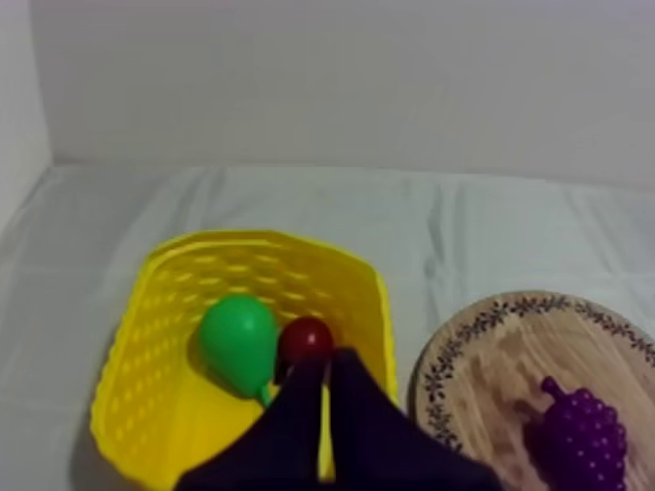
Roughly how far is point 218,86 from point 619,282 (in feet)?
1.967

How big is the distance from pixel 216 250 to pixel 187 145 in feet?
1.160

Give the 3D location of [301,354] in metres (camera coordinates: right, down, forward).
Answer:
(-0.022, 0.092, 0.421)

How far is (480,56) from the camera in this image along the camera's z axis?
0.646 metres

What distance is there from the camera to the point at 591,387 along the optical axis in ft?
1.452

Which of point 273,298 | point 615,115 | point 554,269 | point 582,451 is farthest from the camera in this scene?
point 615,115

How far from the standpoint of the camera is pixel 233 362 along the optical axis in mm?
406

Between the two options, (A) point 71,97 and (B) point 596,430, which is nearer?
(B) point 596,430

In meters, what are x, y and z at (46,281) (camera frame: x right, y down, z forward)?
(-0.323, 0.041, 0.517)

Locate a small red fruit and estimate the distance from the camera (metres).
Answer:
(302, 342), 0.426 metres

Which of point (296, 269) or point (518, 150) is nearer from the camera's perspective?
point (296, 269)

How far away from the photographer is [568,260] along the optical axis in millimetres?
603

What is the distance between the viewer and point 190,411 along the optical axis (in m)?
0.409

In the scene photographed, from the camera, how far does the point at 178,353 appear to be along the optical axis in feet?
1.426

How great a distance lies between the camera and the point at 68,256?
0.552 meters

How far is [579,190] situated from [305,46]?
480mm

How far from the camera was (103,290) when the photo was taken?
0.513 meters

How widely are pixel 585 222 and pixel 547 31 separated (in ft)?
0.919
